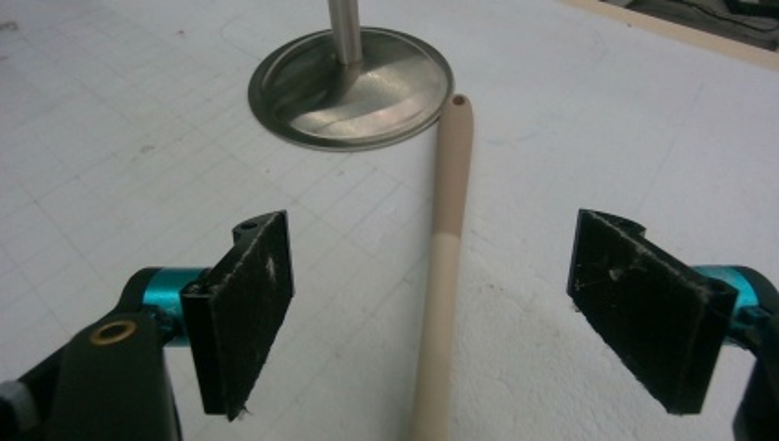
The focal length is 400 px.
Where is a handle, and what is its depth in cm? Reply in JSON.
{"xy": [456, 125], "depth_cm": 24.8}
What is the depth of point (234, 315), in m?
0.07
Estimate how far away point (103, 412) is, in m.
0.05
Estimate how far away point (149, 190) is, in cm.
23.1
